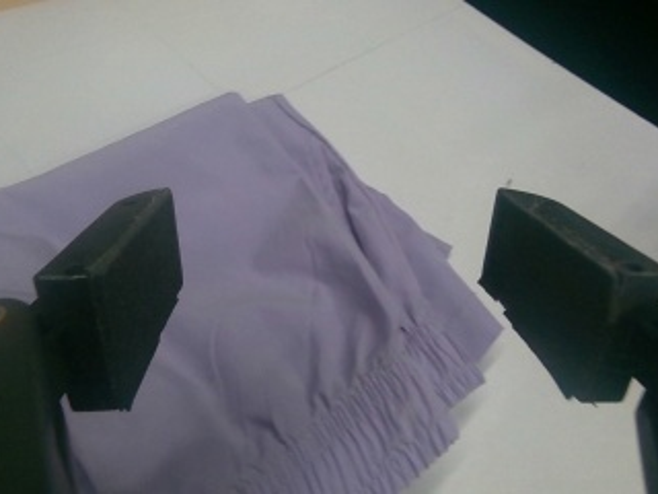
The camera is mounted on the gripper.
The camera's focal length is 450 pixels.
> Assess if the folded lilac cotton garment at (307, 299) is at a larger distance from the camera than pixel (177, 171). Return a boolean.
False
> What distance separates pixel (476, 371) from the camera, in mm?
192 millimeters.
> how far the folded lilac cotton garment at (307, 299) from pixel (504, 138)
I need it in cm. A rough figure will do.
22 centimeters.
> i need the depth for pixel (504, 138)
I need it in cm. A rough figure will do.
33 centimeters.
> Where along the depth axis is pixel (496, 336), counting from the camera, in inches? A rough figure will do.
8 inches.
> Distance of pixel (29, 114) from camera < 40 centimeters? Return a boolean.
True
